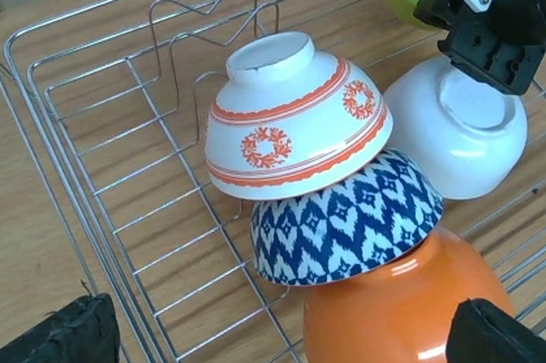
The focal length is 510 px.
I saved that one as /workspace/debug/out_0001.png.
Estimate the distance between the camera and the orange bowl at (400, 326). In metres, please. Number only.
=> 0.239
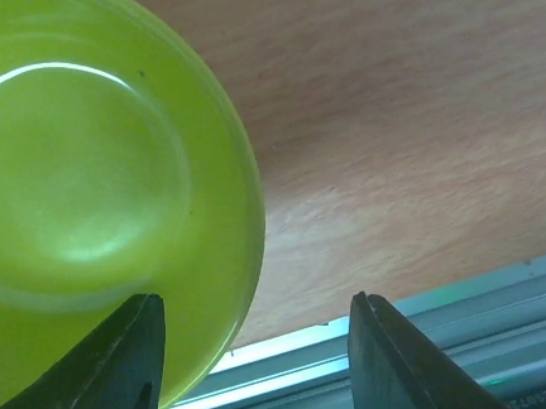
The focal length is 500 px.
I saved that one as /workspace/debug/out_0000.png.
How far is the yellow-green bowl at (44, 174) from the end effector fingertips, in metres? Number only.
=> 0.090
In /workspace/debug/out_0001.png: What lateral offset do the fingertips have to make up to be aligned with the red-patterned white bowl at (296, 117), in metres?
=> right 0.006
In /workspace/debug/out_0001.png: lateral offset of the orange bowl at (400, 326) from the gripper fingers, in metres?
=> right 0.055
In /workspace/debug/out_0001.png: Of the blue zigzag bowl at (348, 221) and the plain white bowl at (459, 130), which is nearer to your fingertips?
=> blue zigzag bowl
